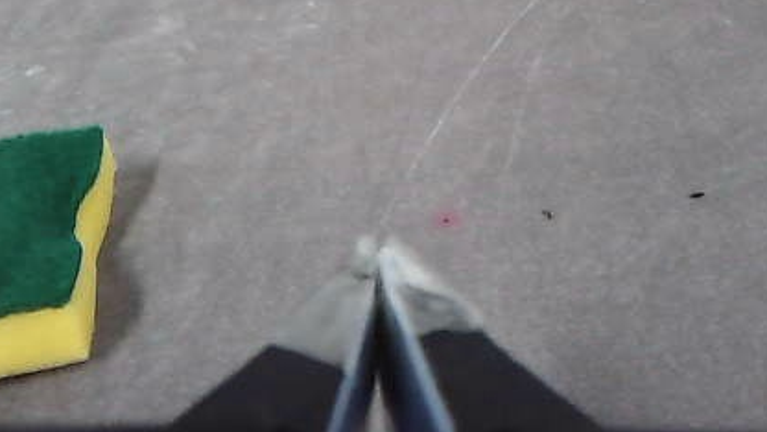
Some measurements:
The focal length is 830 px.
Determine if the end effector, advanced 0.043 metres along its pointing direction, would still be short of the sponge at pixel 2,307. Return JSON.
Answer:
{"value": true}
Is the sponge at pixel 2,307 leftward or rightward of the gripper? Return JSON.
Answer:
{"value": "left"}
